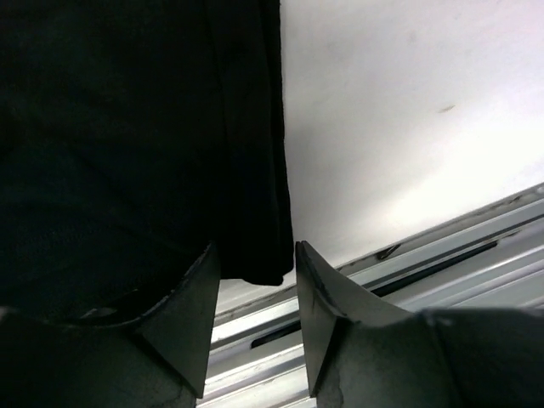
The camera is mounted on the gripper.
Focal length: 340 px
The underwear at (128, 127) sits 12cm from the camera.
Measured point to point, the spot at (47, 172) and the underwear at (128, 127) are 3cm apart.
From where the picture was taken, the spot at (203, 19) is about 11cm away.
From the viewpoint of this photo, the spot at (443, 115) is 14cm away.
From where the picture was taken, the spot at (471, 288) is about 19cm away.
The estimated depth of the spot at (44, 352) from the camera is 4cm.
